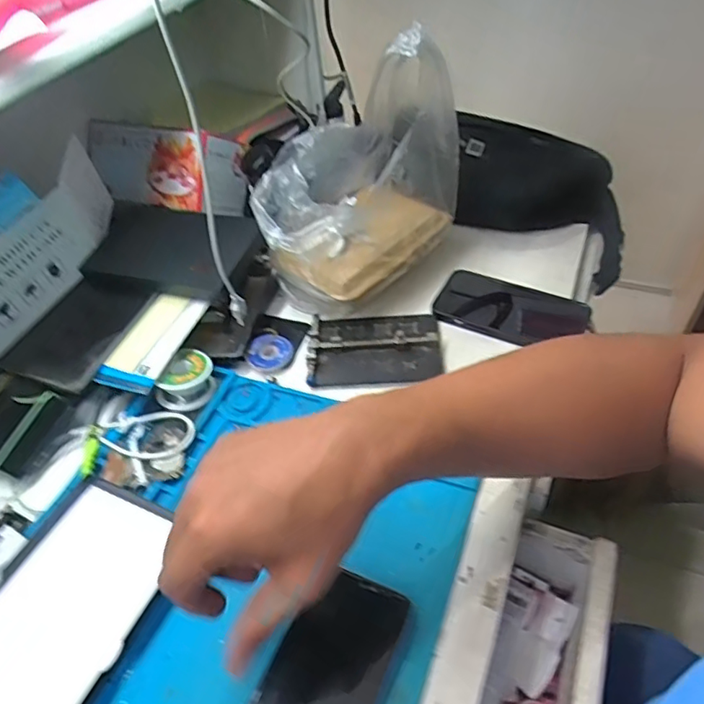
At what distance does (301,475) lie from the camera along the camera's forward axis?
0.29 meters

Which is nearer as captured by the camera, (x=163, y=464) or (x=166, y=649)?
(x=166, y=649)

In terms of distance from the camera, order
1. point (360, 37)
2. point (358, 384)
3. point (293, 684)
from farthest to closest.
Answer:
point (360, 37) → point (358, 384) → point (293, 684)

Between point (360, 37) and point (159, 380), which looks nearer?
point (159, 380)

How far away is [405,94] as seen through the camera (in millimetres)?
552

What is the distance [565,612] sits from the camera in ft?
1.48

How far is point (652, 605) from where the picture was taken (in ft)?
3.63

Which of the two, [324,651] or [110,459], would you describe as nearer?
[324,651]

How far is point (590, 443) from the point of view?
0.35 metres

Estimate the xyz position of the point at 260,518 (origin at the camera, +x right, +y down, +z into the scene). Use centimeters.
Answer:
(-4.5, 8.2, 27.8)

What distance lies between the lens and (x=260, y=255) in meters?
0.63

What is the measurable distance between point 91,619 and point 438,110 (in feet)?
1.70

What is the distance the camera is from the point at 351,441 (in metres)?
0.30

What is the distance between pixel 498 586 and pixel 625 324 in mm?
1514

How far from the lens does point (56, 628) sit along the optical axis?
0.39m

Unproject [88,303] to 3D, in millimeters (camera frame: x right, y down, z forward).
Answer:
(-286, -53, 609)

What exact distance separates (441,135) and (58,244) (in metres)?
0.40

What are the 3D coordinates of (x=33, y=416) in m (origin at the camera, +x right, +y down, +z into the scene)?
(-0.286, 0.058, 0.505)

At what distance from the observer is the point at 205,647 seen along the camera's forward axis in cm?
37.3

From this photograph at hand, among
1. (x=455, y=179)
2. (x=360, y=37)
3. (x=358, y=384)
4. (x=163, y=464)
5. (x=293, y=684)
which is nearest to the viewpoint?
(x=293, y=684)

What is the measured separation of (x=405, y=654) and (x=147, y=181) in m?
0.59

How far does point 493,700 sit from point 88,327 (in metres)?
0.51

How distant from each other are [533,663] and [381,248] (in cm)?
39.7
